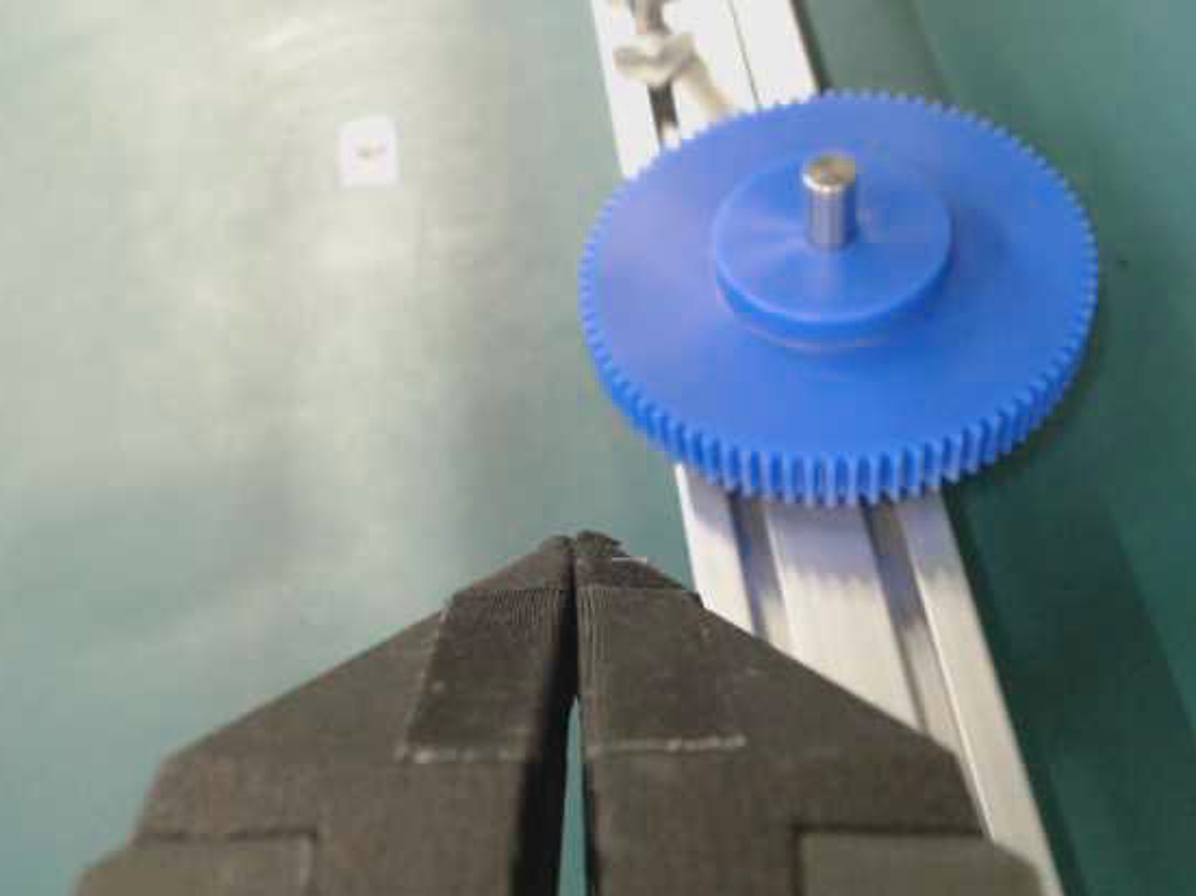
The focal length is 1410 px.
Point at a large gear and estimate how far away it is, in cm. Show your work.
Pixel: (869, 369)
Edges: (594, 360), (1092, 241)
Span in the image = √((1092 − 594)² + (360 − 241)²) = 512 px
Real span ≈ 11.6 cm
Distance from the camera = focal length × real span ÷ span in the image = 1410 × 11.6 ÷ 512 = 31.9 cm
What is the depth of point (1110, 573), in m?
0.331
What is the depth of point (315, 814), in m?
0.085
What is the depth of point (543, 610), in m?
0.133
